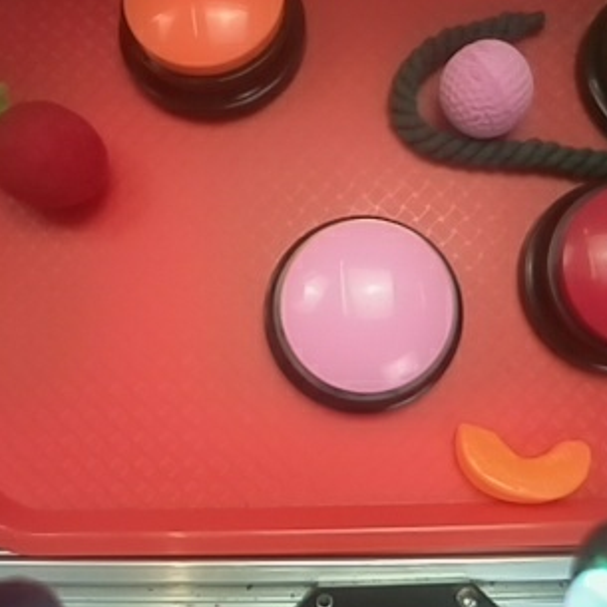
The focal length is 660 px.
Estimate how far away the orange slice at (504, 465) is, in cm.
29.4
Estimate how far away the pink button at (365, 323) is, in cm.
27.4
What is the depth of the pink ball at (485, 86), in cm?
26.9
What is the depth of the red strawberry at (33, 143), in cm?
28.0
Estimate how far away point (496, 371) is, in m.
0.298
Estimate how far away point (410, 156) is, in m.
0.303
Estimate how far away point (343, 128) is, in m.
0.304
